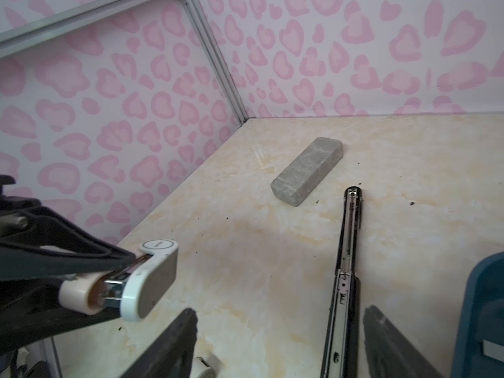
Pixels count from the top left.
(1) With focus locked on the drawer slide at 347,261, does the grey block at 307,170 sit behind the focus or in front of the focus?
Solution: Behind the focus
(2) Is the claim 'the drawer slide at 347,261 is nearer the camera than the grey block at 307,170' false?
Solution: No
